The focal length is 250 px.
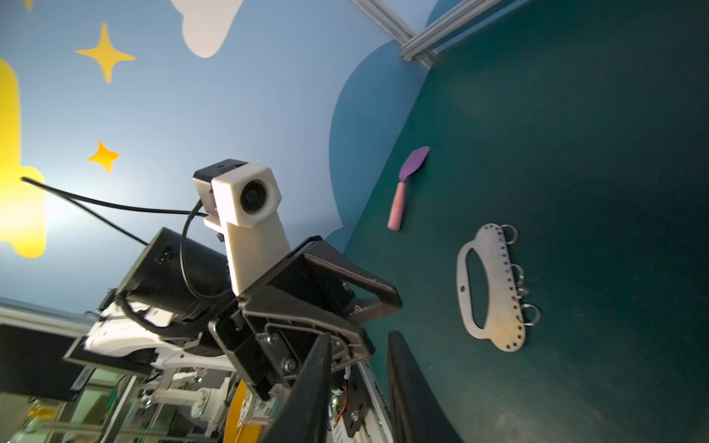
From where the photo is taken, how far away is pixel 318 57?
2.218ft

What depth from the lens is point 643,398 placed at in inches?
7.39

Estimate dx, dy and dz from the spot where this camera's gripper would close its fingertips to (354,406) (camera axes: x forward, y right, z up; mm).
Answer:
(335, -4, -280)

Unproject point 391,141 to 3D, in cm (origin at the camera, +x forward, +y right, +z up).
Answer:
(78.1, 10.9, 17.9)

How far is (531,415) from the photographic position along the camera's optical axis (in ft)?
0.780

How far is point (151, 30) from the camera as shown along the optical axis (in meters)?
0.548

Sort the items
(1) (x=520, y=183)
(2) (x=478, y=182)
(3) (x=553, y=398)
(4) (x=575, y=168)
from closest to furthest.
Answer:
(3) (x=553, y=398) → (4) (x=575, y=168) → (1) (x=520, y=183) → (2) (x=478, y=182)

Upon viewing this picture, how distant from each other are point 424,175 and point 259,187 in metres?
0.447

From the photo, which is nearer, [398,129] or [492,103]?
[492,103]

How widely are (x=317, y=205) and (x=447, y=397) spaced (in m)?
0.540

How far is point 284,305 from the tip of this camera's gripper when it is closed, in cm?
6.7

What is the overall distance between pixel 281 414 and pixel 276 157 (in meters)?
0.679

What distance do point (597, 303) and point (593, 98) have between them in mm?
230

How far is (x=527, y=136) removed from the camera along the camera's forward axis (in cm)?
36.5

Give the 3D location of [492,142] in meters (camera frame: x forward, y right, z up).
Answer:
(0.418, 0.227, 0.093)

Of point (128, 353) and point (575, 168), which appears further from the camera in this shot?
point (128, 353)

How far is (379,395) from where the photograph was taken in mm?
410

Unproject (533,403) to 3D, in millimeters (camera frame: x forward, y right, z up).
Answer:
(240, 170, -182)

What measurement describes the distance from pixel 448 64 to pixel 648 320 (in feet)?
2.047

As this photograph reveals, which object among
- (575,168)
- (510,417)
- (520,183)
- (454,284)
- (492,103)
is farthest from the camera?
(492,103)

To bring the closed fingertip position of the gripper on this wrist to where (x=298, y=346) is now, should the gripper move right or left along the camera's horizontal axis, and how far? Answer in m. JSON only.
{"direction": "left", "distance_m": 0.035}

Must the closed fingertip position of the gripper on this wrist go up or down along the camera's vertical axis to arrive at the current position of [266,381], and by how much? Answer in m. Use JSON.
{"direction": "down", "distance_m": 0.059}

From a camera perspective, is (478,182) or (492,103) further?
(492,103)

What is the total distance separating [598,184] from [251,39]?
72.4 centimetres

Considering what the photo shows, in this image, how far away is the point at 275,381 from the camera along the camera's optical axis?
16.0 cm

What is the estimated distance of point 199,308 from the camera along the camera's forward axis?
0.708ft

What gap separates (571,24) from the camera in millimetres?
375
